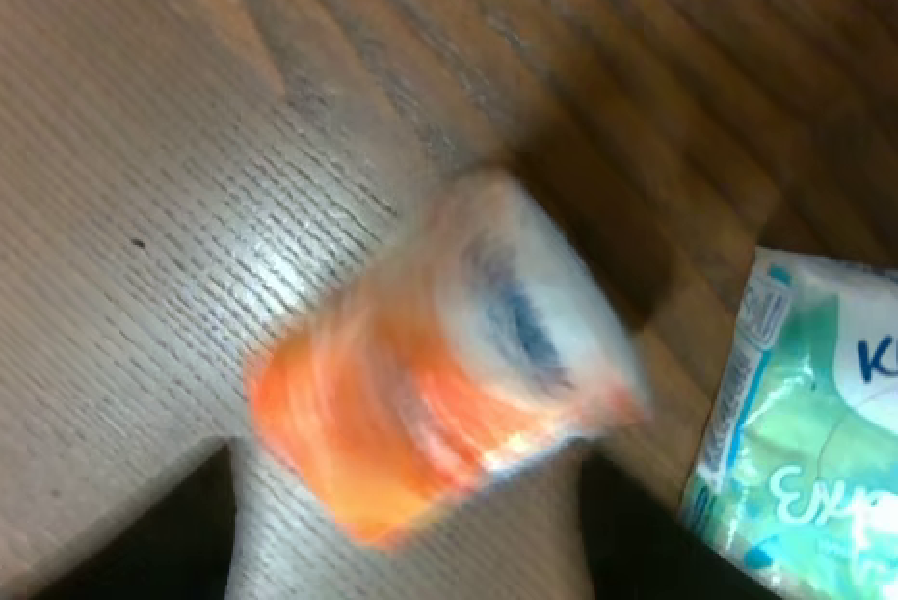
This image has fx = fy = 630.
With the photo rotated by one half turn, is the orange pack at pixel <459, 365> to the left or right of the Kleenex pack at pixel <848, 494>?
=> Right
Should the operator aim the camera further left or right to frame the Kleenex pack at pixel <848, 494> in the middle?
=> Right
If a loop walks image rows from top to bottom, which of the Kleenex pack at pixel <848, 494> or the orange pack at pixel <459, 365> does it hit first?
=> The orange pack
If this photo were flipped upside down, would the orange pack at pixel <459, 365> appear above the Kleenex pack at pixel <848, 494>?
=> No
